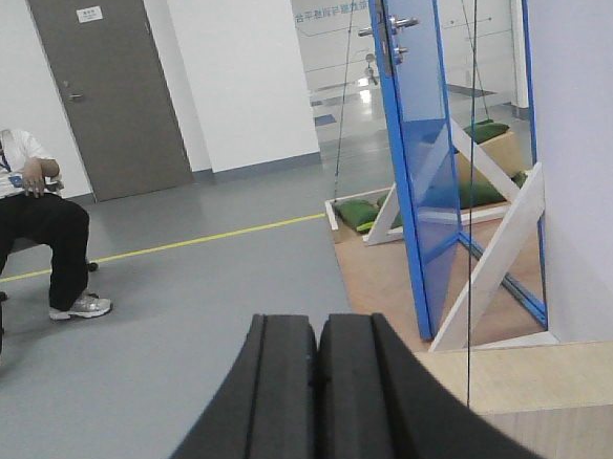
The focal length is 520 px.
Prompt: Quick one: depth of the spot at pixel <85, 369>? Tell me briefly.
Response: Approximately 214 centimeters.

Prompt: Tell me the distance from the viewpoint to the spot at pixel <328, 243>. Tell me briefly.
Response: Roughly 288 centimeters from the viewpoint.

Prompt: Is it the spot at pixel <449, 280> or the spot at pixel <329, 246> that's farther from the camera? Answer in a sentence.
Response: It would be the spot at pixel <329, 246>.

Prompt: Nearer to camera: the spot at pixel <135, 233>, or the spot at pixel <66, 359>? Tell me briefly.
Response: the spot at pixel <66, 359>

